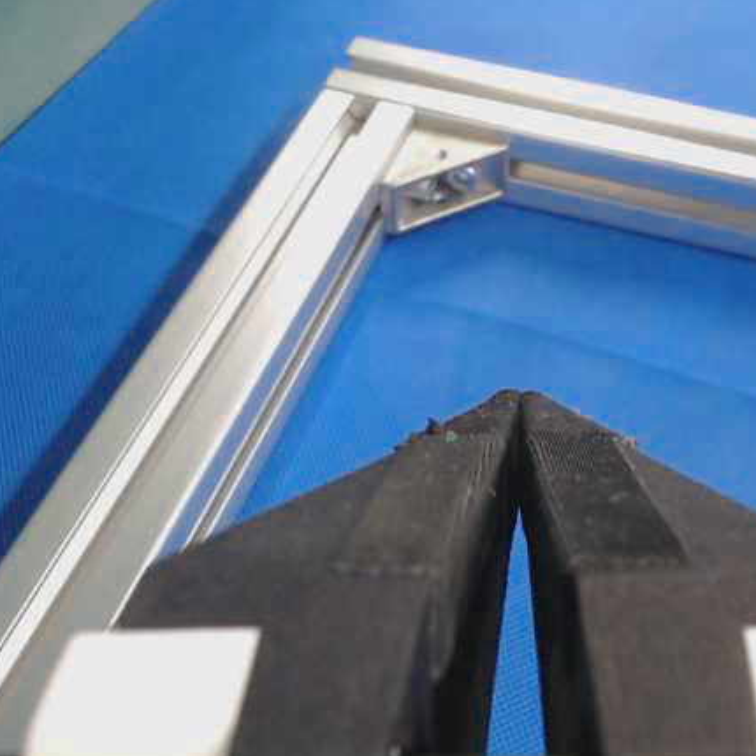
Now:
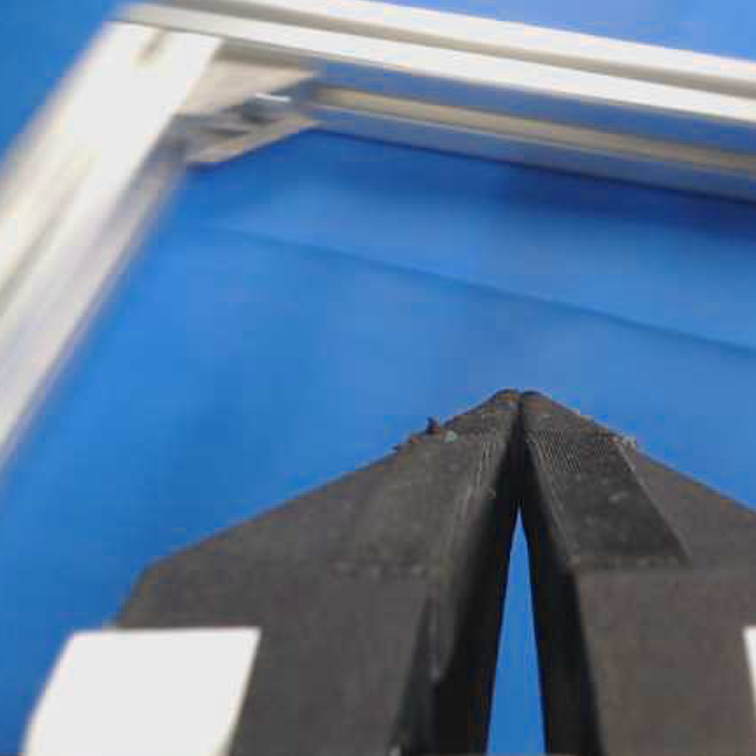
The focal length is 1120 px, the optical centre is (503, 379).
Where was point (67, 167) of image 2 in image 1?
[275, 231]
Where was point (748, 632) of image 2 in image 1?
on the gripper
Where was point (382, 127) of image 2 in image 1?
[568, 203]
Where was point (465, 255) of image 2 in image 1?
[651, 338]
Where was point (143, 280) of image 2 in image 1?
[340, 344]
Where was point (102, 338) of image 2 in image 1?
[304, 401]
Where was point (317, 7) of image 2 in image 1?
[510, 83]
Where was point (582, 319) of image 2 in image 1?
out of view
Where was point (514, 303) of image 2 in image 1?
[702, 389]
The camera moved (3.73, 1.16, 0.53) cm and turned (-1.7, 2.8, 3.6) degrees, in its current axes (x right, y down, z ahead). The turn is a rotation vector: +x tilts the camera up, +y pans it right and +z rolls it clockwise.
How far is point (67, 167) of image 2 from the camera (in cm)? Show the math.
Match in image 1: (275, 231)
Lens distortion: small
Without the rotation = (275, 231) rotated by (1.7, -2.8, -3.6) degrees = (206, 212)
Parallax in x = 206 - 67 = 139 px
Pixels from centre = 206 - 503 = -297 px
Depth = (focal length * move right - pixels from centre * move ahead) / parallax = (1120 * 3.73 - (-297) * 0.53) / 139 = (4177.6 - (-157.41)) / 139 = 4335.01 / 139 = 31.2 cm
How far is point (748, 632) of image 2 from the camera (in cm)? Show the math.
Match in image 1: it moves with the camera, so can't triangulate
Estimated depth ≈ 7.0 cm
